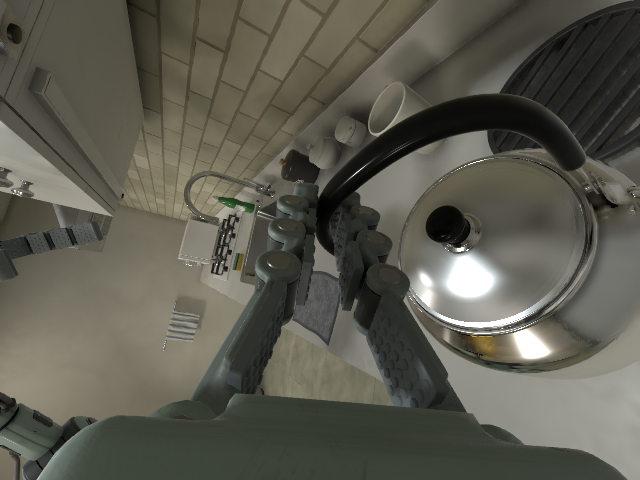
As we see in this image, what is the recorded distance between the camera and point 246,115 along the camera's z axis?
0.857 metres

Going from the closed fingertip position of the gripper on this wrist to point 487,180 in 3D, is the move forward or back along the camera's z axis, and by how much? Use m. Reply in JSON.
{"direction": "forward", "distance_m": 0.019}

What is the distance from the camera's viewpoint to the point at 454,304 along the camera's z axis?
165 millimetres

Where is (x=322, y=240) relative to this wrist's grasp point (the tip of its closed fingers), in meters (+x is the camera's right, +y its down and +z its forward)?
(-0.001, 0.011, 0.015)

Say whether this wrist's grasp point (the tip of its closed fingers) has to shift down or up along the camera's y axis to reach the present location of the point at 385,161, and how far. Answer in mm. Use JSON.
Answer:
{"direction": "up", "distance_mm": 20}

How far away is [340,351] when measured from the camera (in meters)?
0.588

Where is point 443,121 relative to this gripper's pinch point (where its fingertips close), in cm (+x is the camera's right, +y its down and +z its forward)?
(4.1, -3.1, -4.9)

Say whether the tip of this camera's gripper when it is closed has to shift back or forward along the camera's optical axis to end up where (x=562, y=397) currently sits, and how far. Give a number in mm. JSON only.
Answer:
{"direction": "forward", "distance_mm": 120}

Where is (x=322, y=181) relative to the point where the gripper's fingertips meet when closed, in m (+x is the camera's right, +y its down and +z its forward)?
(0.005, -0.168, 0.719)

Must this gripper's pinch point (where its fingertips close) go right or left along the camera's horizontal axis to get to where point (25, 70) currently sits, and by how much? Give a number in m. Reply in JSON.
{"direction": "left", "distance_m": 0.324}

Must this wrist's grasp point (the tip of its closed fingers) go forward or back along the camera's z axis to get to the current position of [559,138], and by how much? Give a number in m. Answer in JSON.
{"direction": "back", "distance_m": 0.046}

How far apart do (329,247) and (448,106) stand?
0.095 meters

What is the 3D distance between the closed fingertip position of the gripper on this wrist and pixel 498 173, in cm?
10.7

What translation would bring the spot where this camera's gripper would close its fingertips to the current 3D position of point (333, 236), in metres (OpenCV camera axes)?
(0.004, 0.009, 0.001)

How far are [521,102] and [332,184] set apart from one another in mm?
76

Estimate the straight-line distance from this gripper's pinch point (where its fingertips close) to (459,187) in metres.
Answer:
0.094

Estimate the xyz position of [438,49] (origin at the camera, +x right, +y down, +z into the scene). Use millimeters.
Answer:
(211, -339, 505)

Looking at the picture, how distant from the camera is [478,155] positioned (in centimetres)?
41.1

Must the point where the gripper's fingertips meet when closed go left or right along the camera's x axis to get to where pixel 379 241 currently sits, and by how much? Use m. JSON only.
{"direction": "right", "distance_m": 0.021}
